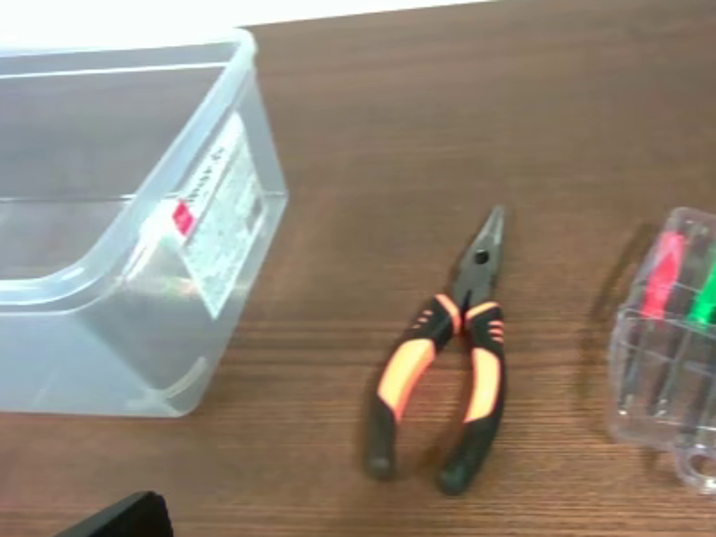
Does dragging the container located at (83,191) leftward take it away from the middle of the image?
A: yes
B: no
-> A
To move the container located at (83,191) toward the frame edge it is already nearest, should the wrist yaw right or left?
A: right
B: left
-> A
